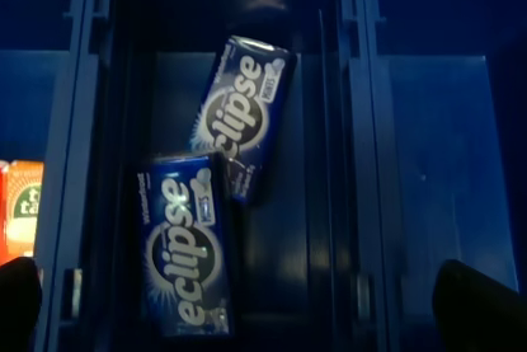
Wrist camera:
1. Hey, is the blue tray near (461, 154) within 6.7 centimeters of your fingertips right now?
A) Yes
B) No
B) No
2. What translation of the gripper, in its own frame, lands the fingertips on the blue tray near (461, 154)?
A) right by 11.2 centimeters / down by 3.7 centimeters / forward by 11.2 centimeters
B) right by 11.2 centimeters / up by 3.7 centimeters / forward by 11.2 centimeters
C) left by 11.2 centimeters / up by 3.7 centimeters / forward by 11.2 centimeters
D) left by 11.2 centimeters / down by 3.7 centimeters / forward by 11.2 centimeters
A) right by 11.2 centimeters / down by 3.7 centimeters / forward by 11.2 centimeters
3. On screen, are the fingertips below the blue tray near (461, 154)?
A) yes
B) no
A) yes
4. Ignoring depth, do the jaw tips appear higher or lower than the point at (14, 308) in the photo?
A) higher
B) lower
A) higher
